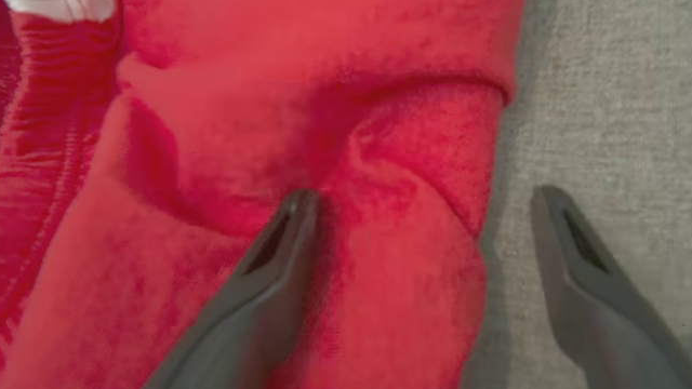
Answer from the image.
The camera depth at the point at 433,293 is 9 centimetres.
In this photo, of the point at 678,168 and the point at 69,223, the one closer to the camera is the point at 678,168.
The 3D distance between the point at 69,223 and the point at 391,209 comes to 7 centimetres.
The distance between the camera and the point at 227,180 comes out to 11 centimetres.
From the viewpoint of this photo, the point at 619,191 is 9 centimetres away.
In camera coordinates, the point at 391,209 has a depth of 10 centimetres.
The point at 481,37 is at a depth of 9 centimetres.
